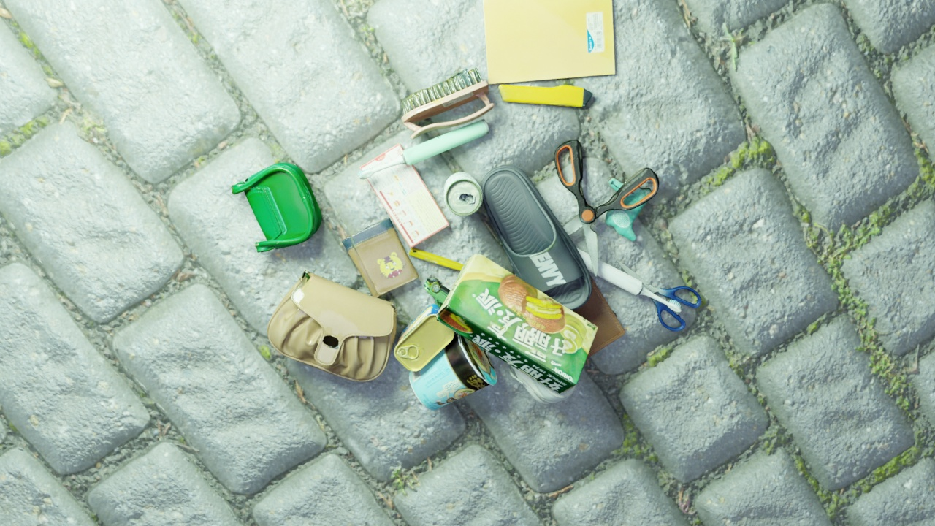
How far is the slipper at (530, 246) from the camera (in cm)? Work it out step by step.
Edge pixels: (489, 172), (577, 308)
True size parallel to the image plane ≈ 26.1 cm
Apparent size = sqrt((577 - 489)^2 + (308 - 172)^2) = 162 px
Focal length ≈ 670 px
Distance = focal length * true size / apparent size = 670 * 26.1 / 162 = 107.9 cm
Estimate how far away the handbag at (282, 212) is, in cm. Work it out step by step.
Edge pixels: (263, 169), (295, 245)
True size parallel to the image plane ≈ 13.2 cm
Apparent size = sqrt((295 - 263)^2 + (245 - 169)^2) = 82 px
Distance = focal length * true size / apparent size = 670 * 13.2 / 82 = 107.9 cm
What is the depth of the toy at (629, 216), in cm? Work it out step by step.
Edge pixels: (643, 188), (629, 241)
True size parallel to the image plane ≈ 9.1 cm
Apparent size = sqrt((643 - 629)^2 + (241 - 188)^2) = 55 px
Distance = focal length * true size / apparent size = 670 * 9.1 / 55 = 110.9 cm
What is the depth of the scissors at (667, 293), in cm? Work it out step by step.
Edge pixels: (621, 269), (701, 297)
True size parallel to the image plane ≈ 14.7 cm
Apparent size = sqrt((701 - 621)^2 + (297 - 269)^2) = 85 px
Distance = focal length * true size / apparent size = 670 * 14.7 / 85 = 115.9 cm
